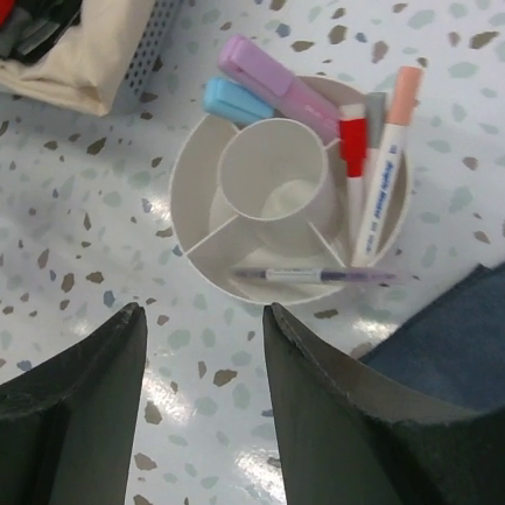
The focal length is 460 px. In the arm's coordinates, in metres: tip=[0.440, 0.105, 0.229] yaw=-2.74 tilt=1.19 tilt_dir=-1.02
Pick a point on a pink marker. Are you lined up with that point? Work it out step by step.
Pink marker: pixel (246, 63)
Going straight down, the gripper lands at: (309, 355)
Offset right in the picture ~ -0.004 m
Offset up in the picture ~ 0.159 m
Picture right, in the arm's axes = (cos(yaw), sin(yaw)) = (cos(-2.74), sin(-2.74)) = (-0.920, -0.391)
Picture up, in the arm's axes = (-sin(yaw), cos(yaw)) = (0.391, -0.920)
Move = offset right * picture right + offset up * picture up = -0.004 * (-0.920, -0.391) + 0.159 * (0.391, -0.920) = (0.066, -0.145) m
New position = tip + move = (0.440, 0.105) + (0.066, -0.145) = (0.506, -0.040) m
Length of the move = sqrt(0.066**2 + (-0.145)**2) = 0.159 m
Lined up (within 0.02 m)? 0.159 >= 0.02, so no
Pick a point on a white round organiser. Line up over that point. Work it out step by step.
White round organiser: pixel (217, 240)
Going straight down, the gripper lands at: (309, 355)
Offset right in the picture ~ -0.041 m
Offset up in the picture ~ 0.068 m
Picture right, in the arm's axes = (cos(yaw), sin(yaw)) = (cos(-2.74), sin(-2.74)) = (-0.920, -0.391)
Picture up, in the arm's axes = (-sin(yaw), cos(yaw)) = (0.391, -0.920)
Move = offset right * picture right + offset up * picture up = -0.041 * (-0.920, -0.391) + 0.068 * (0.391, -0.920) = (0.064, -0.047) m
New position = tip + move = (0.440, 0.105) + (0.064, -0.047) = (0.504, 0.058) m
Length of the move = sqrt(0.064**2 + (-0.047)**2) = 0.079 m
Lined up already (within 0.02 m)? 0.079 >= 0.02, so no
